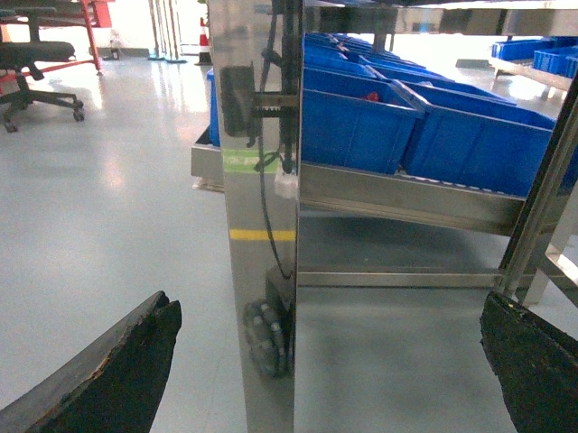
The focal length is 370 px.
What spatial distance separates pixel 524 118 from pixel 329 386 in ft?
3.193

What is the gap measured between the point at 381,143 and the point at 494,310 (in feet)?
2.574

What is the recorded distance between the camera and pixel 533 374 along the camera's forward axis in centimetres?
8.1

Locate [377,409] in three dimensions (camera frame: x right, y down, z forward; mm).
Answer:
(156, 346, 675)

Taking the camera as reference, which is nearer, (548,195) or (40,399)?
(40,399)

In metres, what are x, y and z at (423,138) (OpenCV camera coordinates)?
(0.294, -0.199, 0.830)

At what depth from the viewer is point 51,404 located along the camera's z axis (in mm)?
61

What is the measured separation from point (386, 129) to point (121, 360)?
0.817 meters

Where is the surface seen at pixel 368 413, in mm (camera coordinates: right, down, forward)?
(138, 349, 669)

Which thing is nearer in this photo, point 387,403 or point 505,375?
point 505,375

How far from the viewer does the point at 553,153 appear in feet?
2.452

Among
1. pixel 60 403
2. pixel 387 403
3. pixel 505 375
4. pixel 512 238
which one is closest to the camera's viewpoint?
pixel 60 403

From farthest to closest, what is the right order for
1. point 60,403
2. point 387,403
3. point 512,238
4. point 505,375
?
point 512,238 → point 387,403 → point 505,375 → point 60,403

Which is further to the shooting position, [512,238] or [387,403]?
[512,238]

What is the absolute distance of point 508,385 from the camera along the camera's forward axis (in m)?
0.090

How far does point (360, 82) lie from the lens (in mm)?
1065

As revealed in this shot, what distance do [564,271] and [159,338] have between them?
873 millimetres

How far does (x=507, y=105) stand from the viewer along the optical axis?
1.105m

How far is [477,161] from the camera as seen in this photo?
869 millimetres

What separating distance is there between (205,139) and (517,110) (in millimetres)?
932

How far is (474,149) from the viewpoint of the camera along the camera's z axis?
2.792 ft

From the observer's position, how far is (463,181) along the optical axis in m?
0.899

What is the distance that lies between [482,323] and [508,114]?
1.242 m
